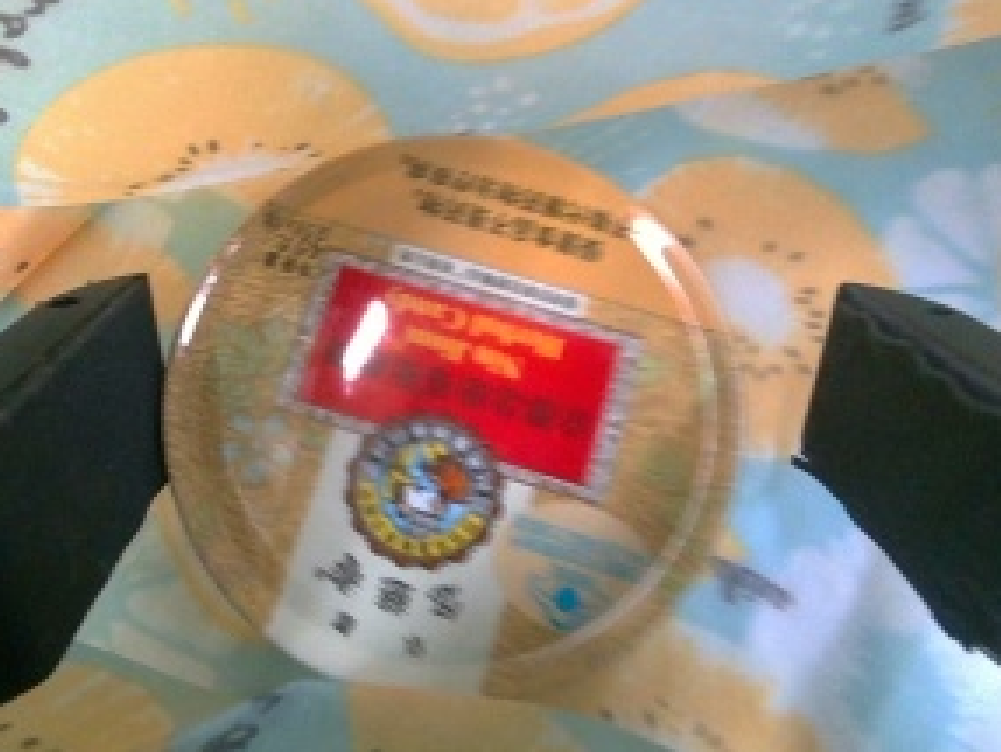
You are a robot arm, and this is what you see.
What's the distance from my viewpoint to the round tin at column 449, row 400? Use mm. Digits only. 91
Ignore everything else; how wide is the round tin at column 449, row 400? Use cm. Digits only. 6.6
